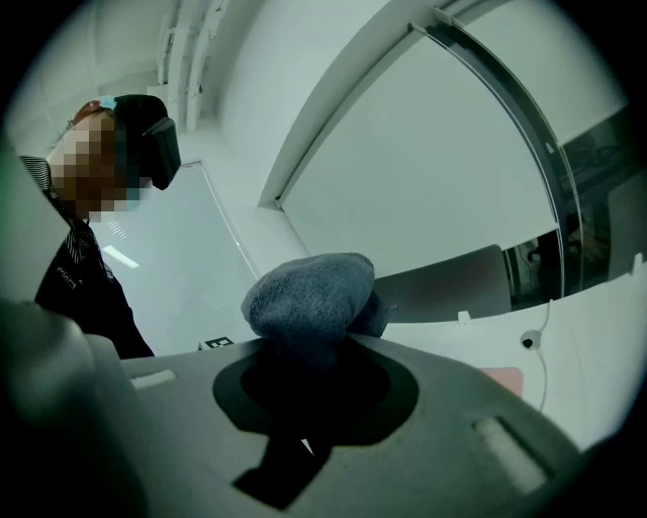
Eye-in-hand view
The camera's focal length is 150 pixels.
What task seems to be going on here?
The gripper seems to be handling a piece of grey-blue cloth.
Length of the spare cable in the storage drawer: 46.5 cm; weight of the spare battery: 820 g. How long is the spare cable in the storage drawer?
The spare cable is 46.5 cm long.
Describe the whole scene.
A wide-angle camera looks over a pale gripper body with a dark center, where a fuzzy grey-blue cloth is bunched up. On the left is a person in dark clothes with a black headset and a blurred-out face. Behind are white walls, pipes near the ceiling, a large pale panel and dark glass on the right.
What depth would a depth sensor at the camera report for the cloth at (309, 294) in centimeters? Tell me briefly.
Maybe 9.5 centimetres.
distance from camera to the surface at (206, 281) in centimeters? Tell me briefly.
It's roughly 62.5 centimetres from the lens.
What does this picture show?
It is a fisheye view of a bunched-up grey-blue cloth at a dark gripper, in a white room with a person wearing a headset off to the left.
